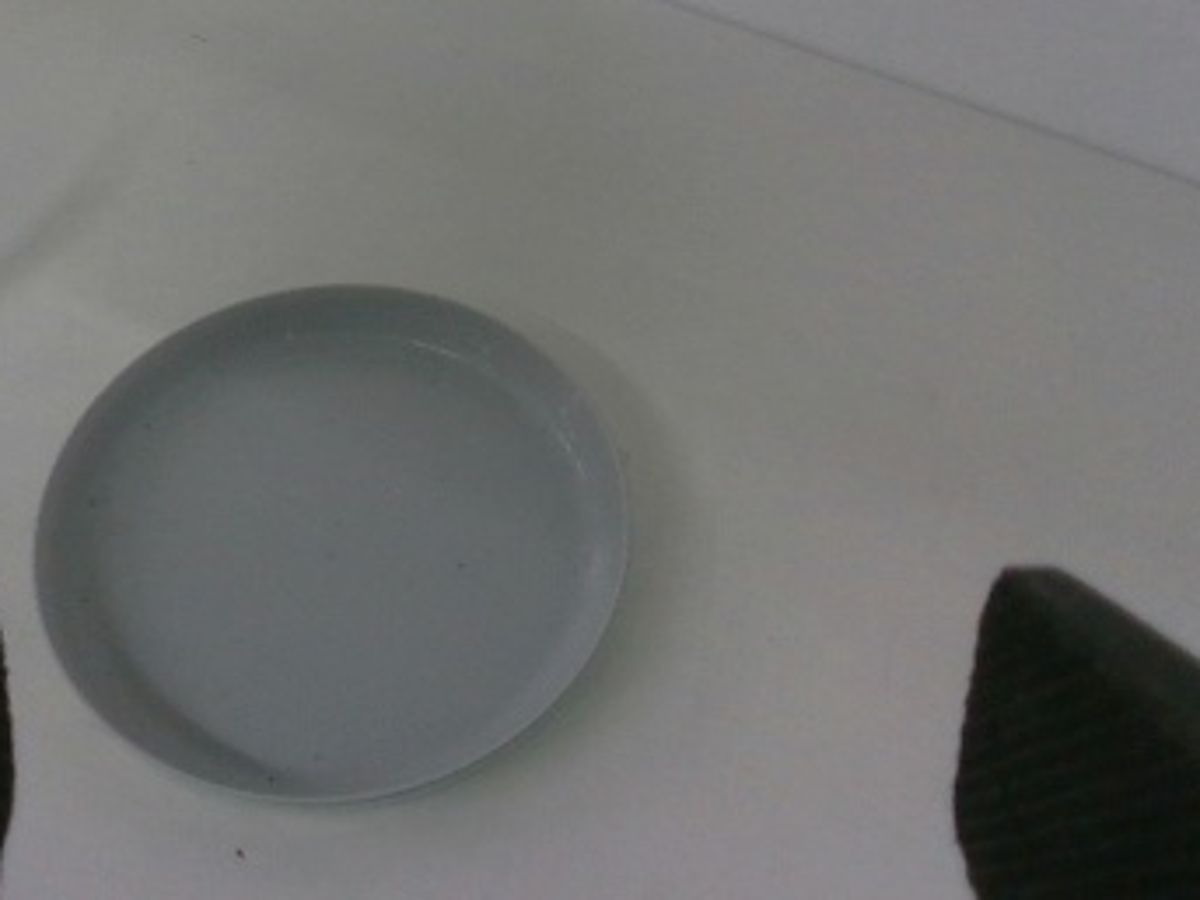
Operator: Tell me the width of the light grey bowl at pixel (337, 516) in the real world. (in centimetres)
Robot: 18.7 centimetres
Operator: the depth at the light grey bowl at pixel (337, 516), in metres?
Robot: 0.519 metres
